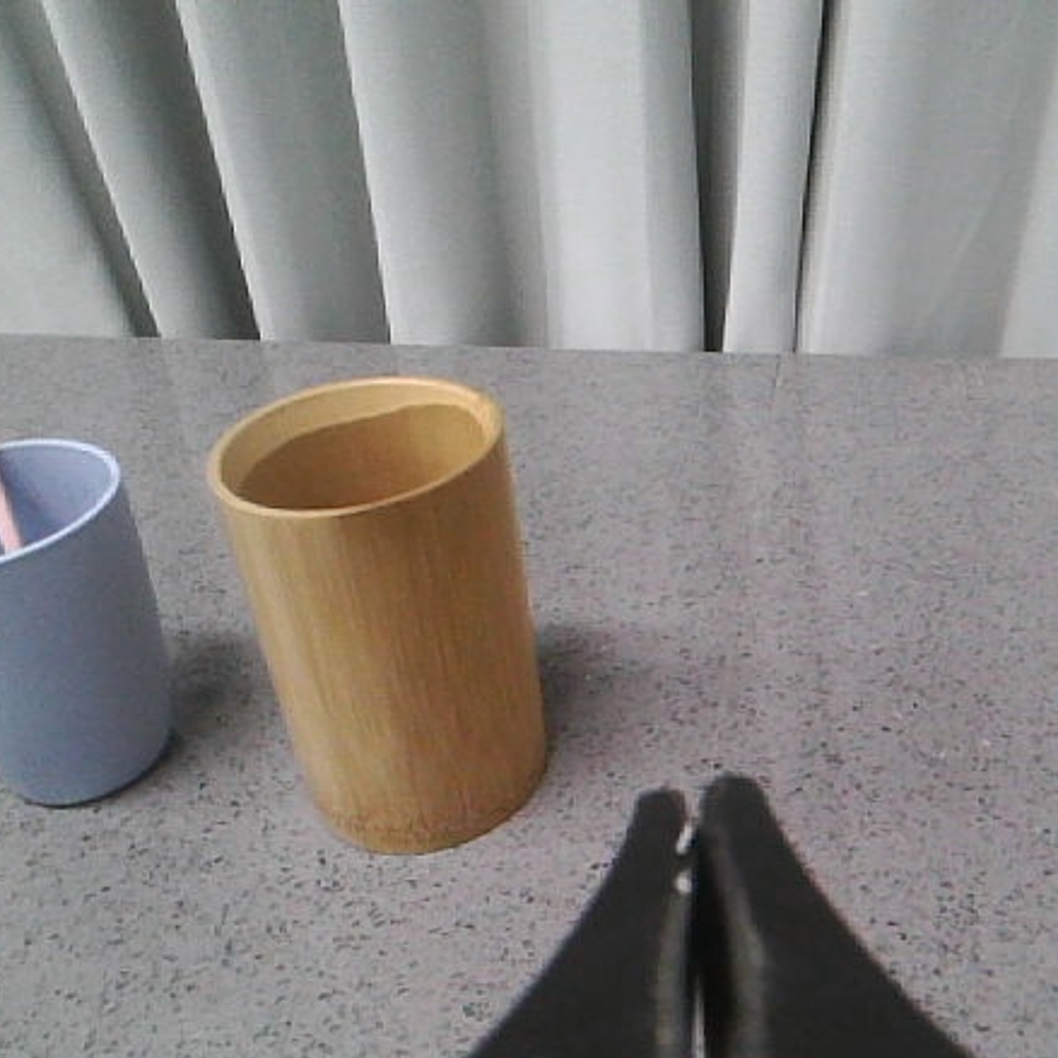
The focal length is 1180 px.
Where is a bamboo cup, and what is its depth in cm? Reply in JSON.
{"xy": [369, 661], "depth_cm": 32.9}
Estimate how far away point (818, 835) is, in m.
0.38
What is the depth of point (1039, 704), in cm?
42.5
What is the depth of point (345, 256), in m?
0.72
